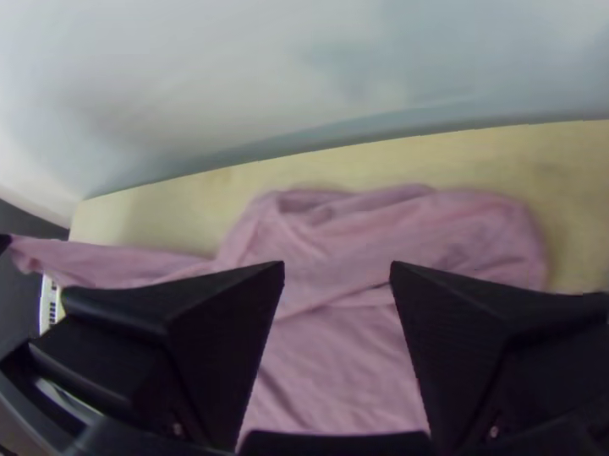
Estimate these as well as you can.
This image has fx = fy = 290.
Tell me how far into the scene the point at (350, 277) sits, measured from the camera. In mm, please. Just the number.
204
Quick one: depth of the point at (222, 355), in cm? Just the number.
6.4
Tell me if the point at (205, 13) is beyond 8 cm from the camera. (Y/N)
Y
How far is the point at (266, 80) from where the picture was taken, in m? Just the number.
0.225
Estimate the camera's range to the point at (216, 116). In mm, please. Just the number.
276
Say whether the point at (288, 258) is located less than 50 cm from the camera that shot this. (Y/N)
Y
